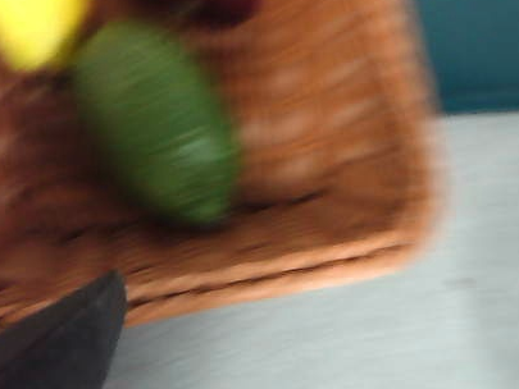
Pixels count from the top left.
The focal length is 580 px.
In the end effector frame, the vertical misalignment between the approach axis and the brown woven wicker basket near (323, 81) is 0.3 cm up.
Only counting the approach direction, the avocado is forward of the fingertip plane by 10.5 cm.
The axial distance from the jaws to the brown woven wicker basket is 16.5 cm.
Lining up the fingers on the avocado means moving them 7.1 cm to the left and 0.2 cm up.
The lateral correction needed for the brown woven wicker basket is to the left.
